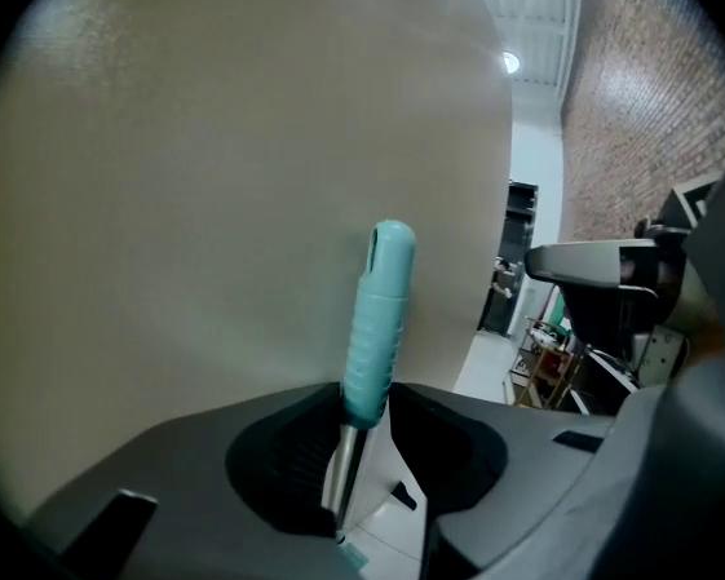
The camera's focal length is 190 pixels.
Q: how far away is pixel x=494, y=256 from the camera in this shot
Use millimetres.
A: 449 mm
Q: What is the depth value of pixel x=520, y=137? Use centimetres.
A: 277.6 cm
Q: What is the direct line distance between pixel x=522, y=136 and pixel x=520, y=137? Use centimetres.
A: 6.9 cm
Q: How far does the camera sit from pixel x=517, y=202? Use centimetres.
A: 311.9 cm
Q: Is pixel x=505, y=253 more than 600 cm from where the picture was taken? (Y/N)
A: N
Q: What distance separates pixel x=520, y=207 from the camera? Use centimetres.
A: 310.7 cm
